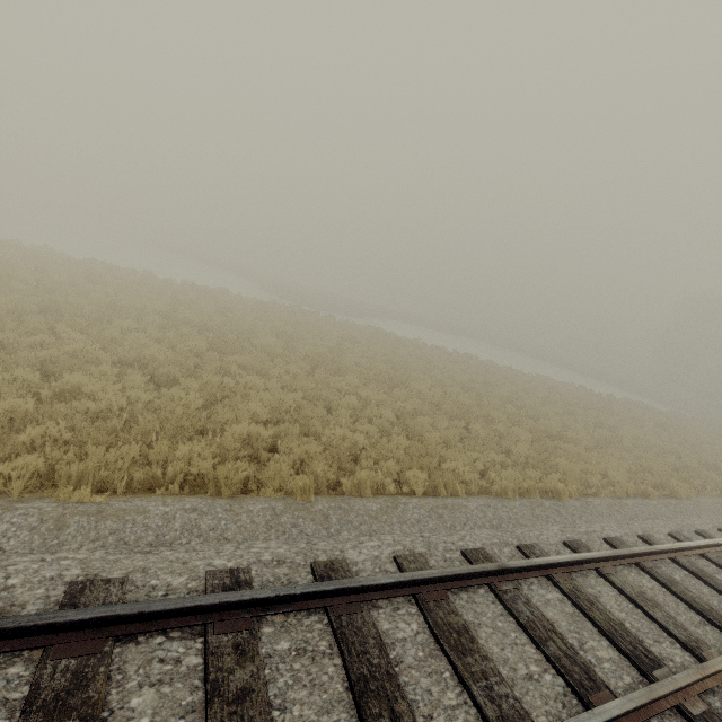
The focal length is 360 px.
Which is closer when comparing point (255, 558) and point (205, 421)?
point (255, 558)

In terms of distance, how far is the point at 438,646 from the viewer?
3490 mm

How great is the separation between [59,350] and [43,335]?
1.53 ft

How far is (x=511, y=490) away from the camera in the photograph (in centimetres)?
762

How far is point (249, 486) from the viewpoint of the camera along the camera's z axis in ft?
19.4

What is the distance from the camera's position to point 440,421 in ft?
38.2

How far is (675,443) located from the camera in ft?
58.7

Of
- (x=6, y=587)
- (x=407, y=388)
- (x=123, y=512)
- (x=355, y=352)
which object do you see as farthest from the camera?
(x=355, y=352)

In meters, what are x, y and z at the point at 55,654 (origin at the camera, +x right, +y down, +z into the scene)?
(-2.15, 2.07, 2.54)

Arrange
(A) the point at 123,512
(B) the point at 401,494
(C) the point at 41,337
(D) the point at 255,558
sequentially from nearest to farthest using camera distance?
(D) the point at 255,558 < (A) the point at 123,512 < (B) the point at 401,494 < (C) the point at 41,337

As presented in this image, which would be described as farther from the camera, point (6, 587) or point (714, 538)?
point (714, 538)

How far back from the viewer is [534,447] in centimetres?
1096

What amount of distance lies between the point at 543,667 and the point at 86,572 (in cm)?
445

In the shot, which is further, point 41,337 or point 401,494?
point 41,337

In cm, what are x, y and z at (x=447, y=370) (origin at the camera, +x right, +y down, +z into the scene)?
(486, 54, 2031)

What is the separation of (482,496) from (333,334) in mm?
14282

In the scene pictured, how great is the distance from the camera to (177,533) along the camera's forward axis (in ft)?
13.5

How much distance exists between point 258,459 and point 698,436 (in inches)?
1134

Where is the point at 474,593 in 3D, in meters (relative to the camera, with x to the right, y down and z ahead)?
(1.34, 2.76, 4.28)

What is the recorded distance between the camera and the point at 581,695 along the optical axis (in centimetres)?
336

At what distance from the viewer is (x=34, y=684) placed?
237 cm
